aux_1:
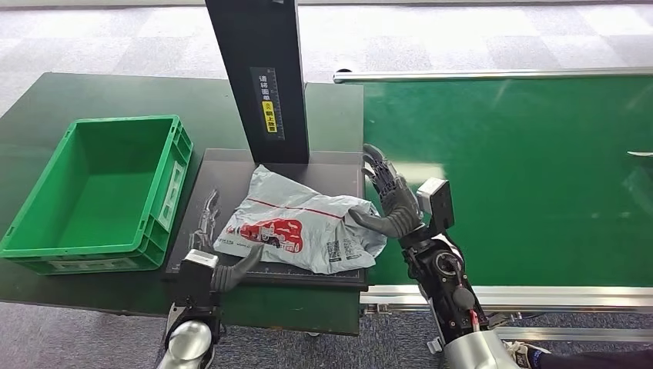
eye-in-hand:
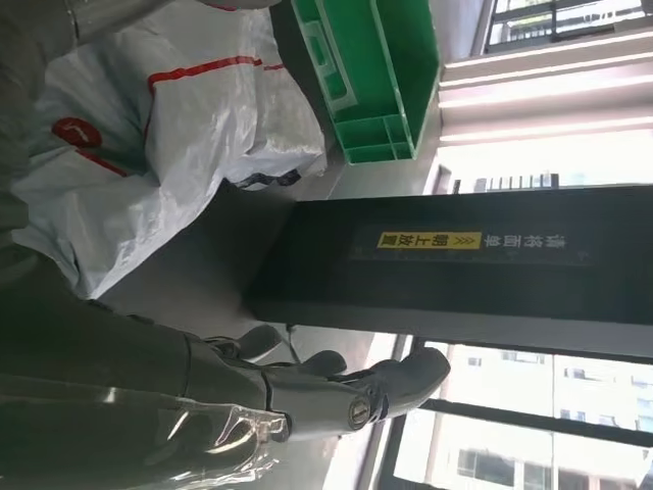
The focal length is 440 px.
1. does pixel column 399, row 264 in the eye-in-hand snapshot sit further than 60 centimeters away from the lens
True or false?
False
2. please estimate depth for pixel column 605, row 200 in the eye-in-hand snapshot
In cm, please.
Approximately 35.1 centimeters
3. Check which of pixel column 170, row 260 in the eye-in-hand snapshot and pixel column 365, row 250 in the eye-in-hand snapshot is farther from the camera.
Pixel column 365, row 250 in the eye-in-hand snapshot
